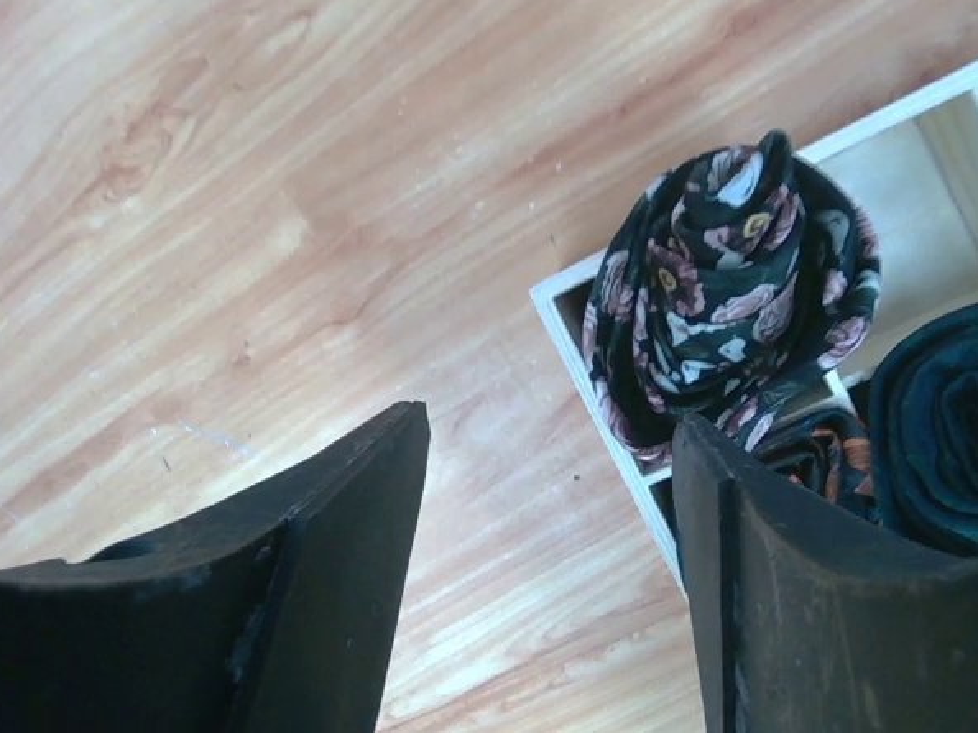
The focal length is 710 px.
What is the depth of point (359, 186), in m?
0.304
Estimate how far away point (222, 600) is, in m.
0.065
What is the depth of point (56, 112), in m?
0.322
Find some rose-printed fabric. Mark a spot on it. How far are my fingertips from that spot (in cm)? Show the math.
Where the fingertips would meet: at (544, 420), depth ≈ 14.9 cm
Rose-printed fabric: at (737, 285), depth ≈ 17.8 cm
Ahead = object depth - fingertip depth = 17.8 - 14.9 = 2.9 cm
Right of the fingertips ≈ 4.7 cm
Down from the fingertips ≈ -3.0 cm
Straight-line distance = √(ahead² + right² + down²) = √(2.9² + 4.7² + (-3.0)²) = 6.3 cm
